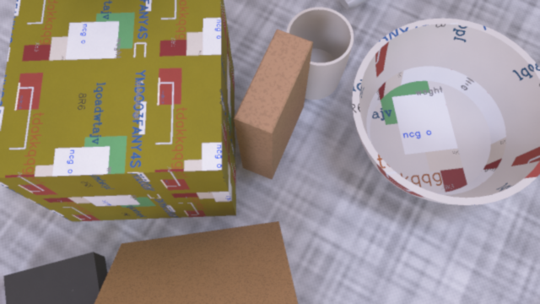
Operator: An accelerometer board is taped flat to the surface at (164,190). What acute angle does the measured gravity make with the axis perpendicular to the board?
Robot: Approx. 90°
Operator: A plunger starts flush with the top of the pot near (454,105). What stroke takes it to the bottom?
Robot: Approx. 0.05 m
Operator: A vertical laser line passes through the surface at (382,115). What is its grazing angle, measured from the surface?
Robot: Approx. 90°
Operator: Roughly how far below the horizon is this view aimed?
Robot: Approx. 71°
